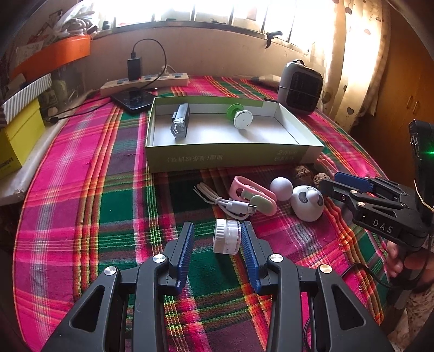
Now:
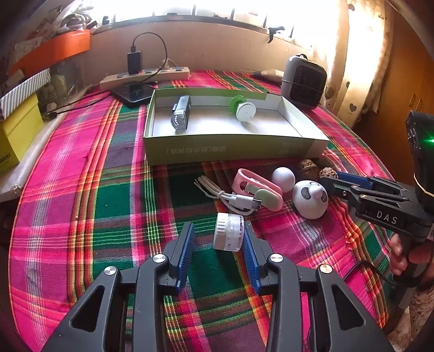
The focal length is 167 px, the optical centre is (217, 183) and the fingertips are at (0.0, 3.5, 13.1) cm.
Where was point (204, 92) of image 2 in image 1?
[203, 99]
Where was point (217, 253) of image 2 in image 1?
[216, 256]
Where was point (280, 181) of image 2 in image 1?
[278, 188]
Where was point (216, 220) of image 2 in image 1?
[214, 225]
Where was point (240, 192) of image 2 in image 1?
[236, 198]
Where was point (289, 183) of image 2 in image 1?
[287, 191]
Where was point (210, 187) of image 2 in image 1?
[208, 193]
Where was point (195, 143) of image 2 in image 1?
[194, 152]
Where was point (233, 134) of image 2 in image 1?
[230, 143]
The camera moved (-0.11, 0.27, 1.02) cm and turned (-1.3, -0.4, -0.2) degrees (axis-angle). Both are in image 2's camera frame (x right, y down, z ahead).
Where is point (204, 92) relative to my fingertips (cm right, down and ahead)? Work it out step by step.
In image 1: (203, 99)
Lens distortion: too large to triangulate
Depth ≈ 25.1 cm
Right of the camera ≈ -2.1 cm
Down from the camera ≈ -15.5 cm
From the fingertips = (right, down, depth) - fingertips = (-2.1, -15.5, 25.1) - (0.0, 3.5, 13.1) = (-2.1, -19.0, 12.0) cm
Between the fingers? no
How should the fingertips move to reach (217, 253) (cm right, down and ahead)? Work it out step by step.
In image 1: (216, 256)
Lens distortion: small
Corrected for the turn = (216, 256) rotated by (1.3, 0.4, 0.2) degrees = (217, 252)
Parallax in y = 252 - 253 = -1 px, too small to triangulate
Depth ≈ 12.0 cm
Right of the camera ≈ 0.1 cm
Down from the camera ≈ 5.3 cm
From the fingertips = (right, down, depth) - fingertips = (0.1, 5.3, 12.0) - (0.0, 3.5, 13.1) = (0.1, 1.8, -1.1) cm
Between the fingers? maybe
